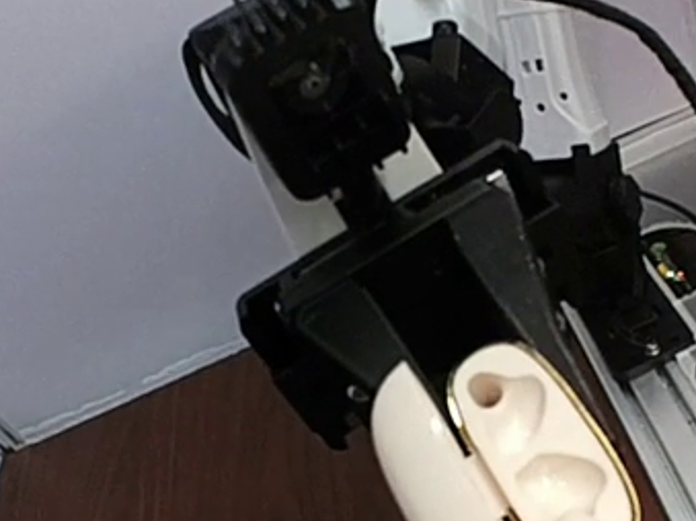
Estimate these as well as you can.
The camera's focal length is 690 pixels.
(1) I'm trying to tell which is farther from the camera, the surface at x=452, y=187 or the surface at x=573, y=163. Reply in plain English.
Solution: Comparing the surface at x=452, y=187 with the surface at x=573, y=163, the object at greater depth is the surface at x=573, y=163.
(2) Quick check: how far is the surface at x=224, y=497 from the surface at x=409, y=427? Reply in plain English.
Solution: From the surface at x=224, y=497 to the surface at x=409, y=427 it is 19.8 inches.
(3) Find which of the surface at x=475, y=439 and the surface at x=278, y=444 lies farther from the camera. Reply in plain English.
Solution: As for the surface at x=475, y=439 and the surface at x=278, y=444, the farther away is the surface at x=278, y=444.
